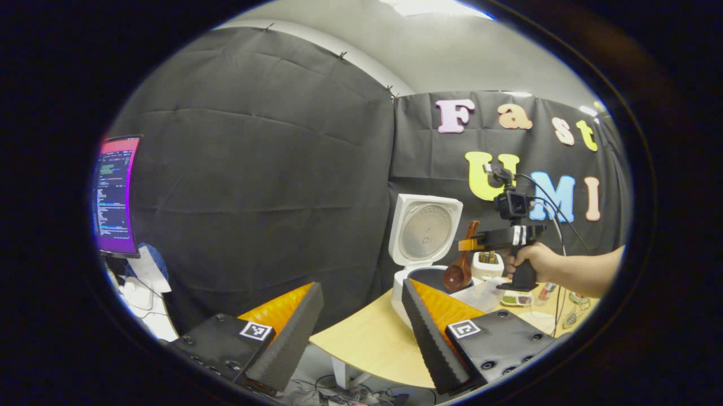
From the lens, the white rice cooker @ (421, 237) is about 570 mm away.
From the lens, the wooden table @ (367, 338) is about 385 mm away.
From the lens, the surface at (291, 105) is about 651 mm away.
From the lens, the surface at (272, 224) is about 681 mm away.
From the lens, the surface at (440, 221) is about 570 mm away.
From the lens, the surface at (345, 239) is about 1001 mm away.
